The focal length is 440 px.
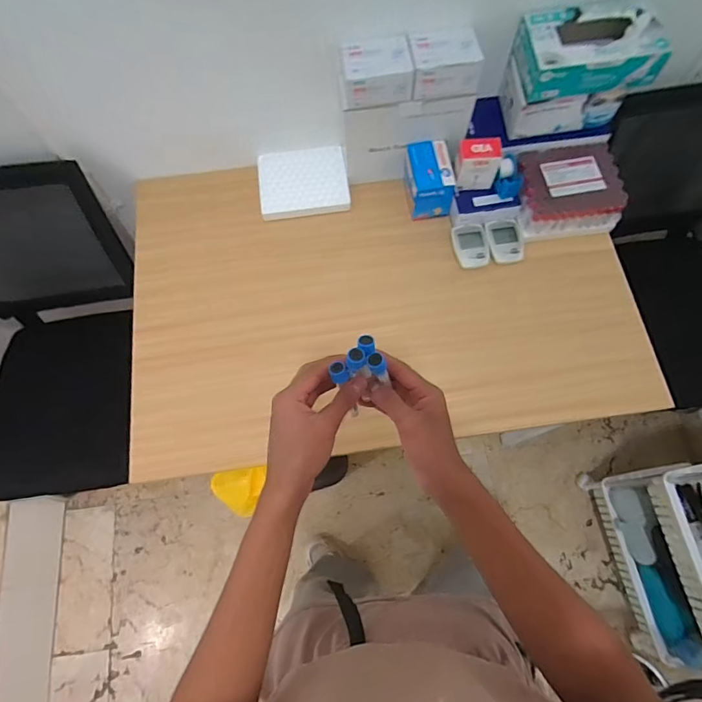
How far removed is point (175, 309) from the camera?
31.29 inches

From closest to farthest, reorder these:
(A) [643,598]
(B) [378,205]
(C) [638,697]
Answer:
(C) [638,697] → (B) [378,205] → (A) [643,598]

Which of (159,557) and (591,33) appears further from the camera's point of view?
(159,557)

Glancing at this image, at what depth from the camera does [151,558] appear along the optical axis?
4.250ft

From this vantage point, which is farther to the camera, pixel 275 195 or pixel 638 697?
pixel 275 195

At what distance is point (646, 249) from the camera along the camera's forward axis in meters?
1.22

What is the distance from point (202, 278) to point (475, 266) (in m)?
0.49

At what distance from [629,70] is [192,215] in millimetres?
739

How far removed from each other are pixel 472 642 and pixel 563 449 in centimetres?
100.3

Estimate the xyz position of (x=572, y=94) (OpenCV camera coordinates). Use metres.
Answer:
(0.349, -0.404, 0.697)

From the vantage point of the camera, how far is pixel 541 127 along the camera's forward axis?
747 millimetres

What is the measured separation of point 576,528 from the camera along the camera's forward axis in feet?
4.15

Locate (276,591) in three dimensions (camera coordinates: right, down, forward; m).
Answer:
(-0.063, 0.204, 0.374)

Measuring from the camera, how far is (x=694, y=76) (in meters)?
0.78

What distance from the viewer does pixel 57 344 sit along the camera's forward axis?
1.16m

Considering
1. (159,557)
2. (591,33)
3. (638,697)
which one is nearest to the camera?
(638,697)

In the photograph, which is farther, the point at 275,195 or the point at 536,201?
the point at 275,195

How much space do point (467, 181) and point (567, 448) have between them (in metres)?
0.96

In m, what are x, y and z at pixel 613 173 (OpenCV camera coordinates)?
(0.442, -0.299, 0.745)

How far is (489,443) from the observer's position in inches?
52.65

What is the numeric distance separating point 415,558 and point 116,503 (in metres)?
0.91

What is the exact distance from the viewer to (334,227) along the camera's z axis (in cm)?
84.0

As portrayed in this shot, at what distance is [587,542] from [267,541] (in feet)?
4.03
